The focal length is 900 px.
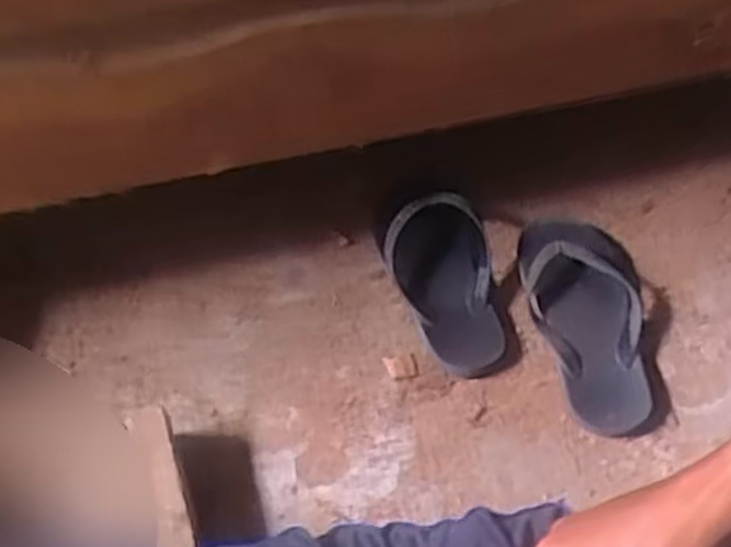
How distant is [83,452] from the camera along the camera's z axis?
0.74m

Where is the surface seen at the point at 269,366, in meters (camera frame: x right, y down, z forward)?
(-0.090, 0.088, 0.868)

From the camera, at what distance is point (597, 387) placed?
0.82 m

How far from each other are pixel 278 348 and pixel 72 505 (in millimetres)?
248

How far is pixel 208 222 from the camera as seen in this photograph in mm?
996

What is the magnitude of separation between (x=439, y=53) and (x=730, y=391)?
41.0 centimetres

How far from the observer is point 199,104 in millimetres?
780

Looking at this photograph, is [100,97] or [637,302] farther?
[637,302]

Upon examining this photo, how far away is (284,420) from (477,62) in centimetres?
36.4

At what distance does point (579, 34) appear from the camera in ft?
2.65

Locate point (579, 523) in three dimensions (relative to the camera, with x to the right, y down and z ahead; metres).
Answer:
(0.112, 0.131, 0.464)

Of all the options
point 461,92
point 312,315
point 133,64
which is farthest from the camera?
point 312,315

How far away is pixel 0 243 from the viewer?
90.6 cm

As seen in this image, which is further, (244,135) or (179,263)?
(179,263)

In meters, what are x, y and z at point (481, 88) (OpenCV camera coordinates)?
(0.107, -0.170, 0.823)

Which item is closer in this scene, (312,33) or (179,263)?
(312,33)

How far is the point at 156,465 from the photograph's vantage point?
74.6 cm

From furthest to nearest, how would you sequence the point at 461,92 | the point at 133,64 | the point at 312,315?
the point at 312,315, the point at 461,92, the point at 133,64

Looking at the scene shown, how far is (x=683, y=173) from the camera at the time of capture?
1.01m

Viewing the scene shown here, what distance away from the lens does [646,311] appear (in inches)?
34.81

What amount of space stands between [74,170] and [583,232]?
495 mm

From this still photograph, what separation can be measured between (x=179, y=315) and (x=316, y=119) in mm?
250

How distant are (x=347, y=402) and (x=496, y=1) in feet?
1.24
